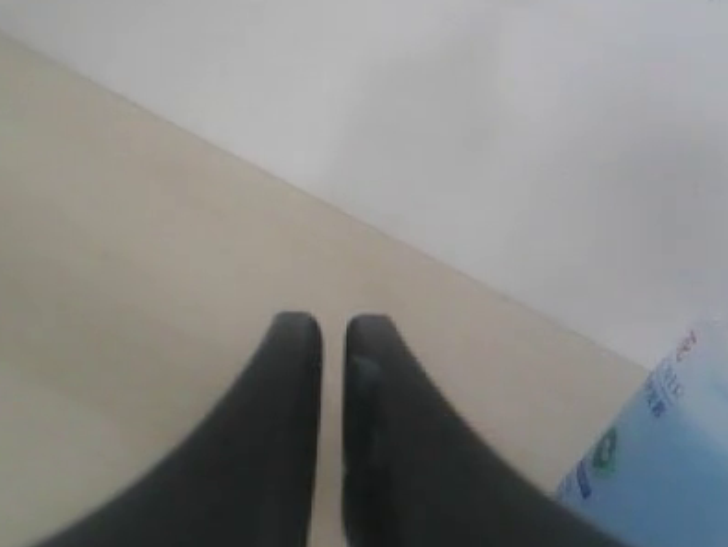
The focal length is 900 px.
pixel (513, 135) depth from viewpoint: 61 centimetres
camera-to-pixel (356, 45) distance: 59 centimetres
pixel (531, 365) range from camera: 61 centimetres
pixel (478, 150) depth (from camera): 62 centimetres
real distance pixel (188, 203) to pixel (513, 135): 22 centimetres
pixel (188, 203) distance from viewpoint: 57 centimetres
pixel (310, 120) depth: 63 centimetres
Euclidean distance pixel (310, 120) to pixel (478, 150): 12 centimetres
